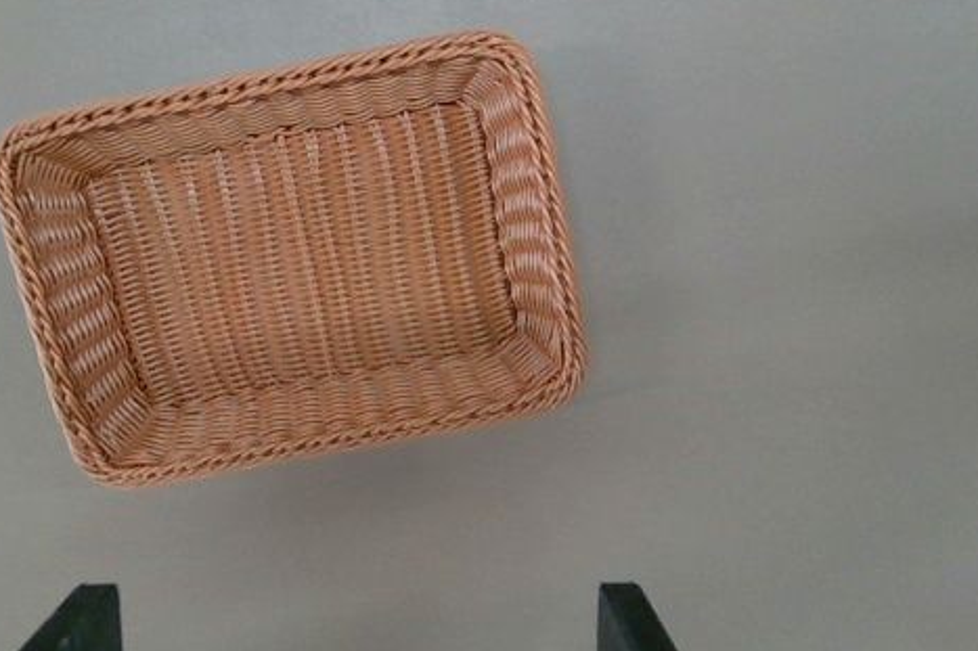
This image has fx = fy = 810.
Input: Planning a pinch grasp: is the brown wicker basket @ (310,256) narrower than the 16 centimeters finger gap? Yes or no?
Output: no
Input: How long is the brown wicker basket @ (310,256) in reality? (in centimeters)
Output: 34.0 centimeters
